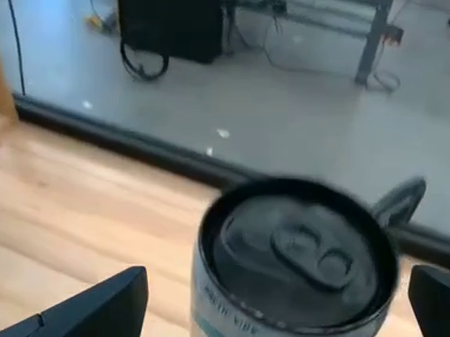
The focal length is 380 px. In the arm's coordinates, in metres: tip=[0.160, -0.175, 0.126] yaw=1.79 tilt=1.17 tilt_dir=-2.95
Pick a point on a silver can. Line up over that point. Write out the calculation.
Silver can: at (294, 289)
Where the gripper would land: (282, 278)
Offset right in the picture ≈ 0.000 m
Offset up in the picture ≈ -0.012 m
Picture right, in the arm's axes = (cos(yaw), sin(yaw)) = (cos(1.79), sin(1.79)) = (-0.217, 0.976)
Picture up, in the arm's axes = (-sin(yaw), cos(yaw)) = (-0.976, -0.217)
Move = offset right × picture right + offset up × picture up = 0.000 × (-0.217, 0.976) + (-0.012) × (-0.976, -0.217) = (0.012, 0.003) m
Target = tip + move = (0.160, -0.175) + (0.012, 0.003) = (0.172, -0.172) m
Distance to move = √(0.012² + 0.003²) = 0.012 m
Lined up already (within 0.02 m)? 0.012 < 0.02, so yes
